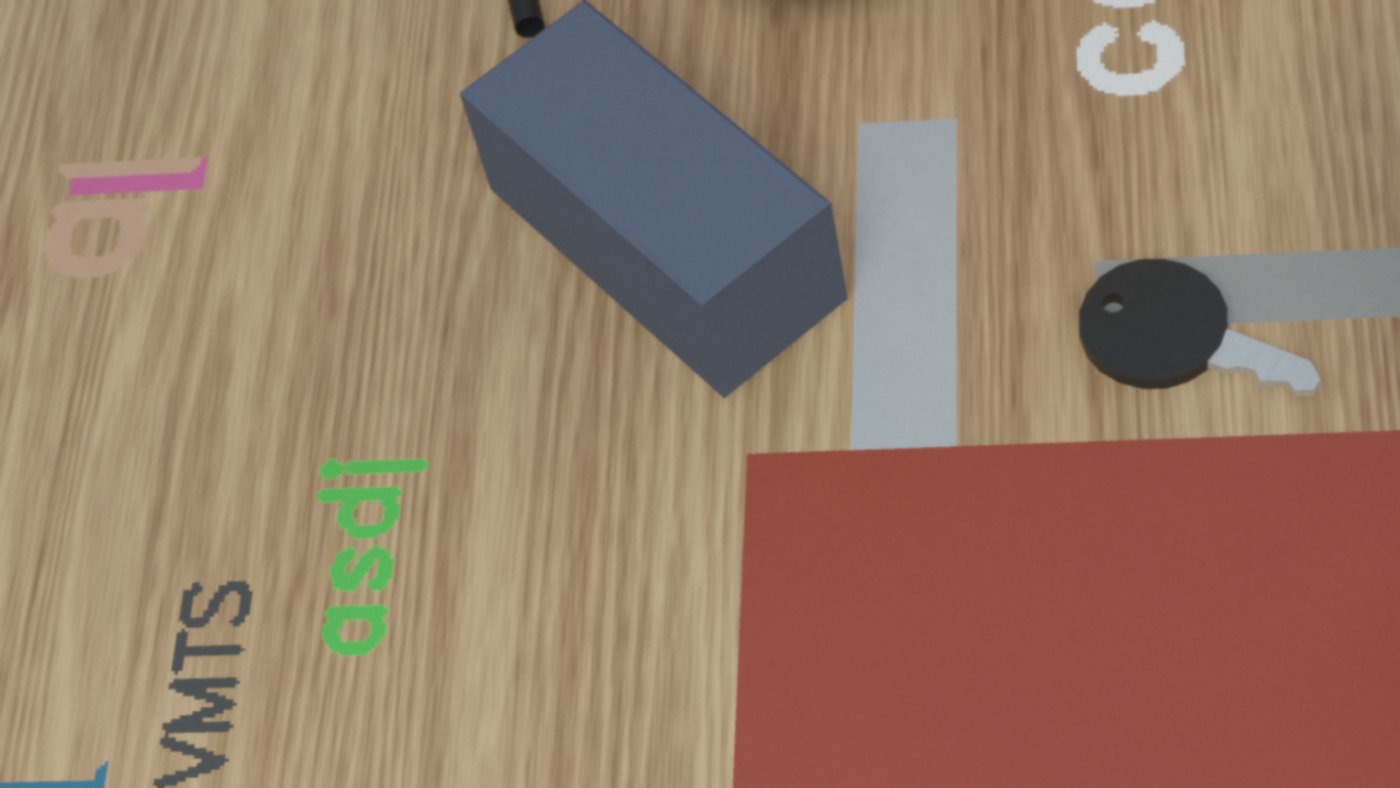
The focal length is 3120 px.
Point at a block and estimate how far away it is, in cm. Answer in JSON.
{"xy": [657, 197], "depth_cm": 54.8}
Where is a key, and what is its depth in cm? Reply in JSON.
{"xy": [1175, 332], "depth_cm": 55.2}
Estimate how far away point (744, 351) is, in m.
0.554
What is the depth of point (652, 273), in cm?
54.6
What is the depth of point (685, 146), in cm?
55.3
